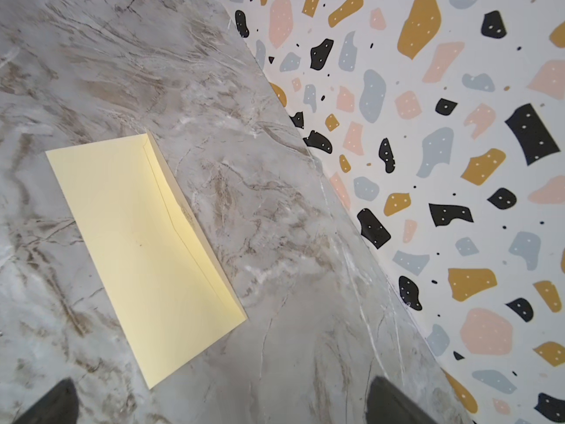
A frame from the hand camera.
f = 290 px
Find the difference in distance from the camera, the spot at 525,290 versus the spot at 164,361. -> 162 millimeters.
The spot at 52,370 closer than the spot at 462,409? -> Yes.
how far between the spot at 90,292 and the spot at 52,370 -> 57 millimeters.
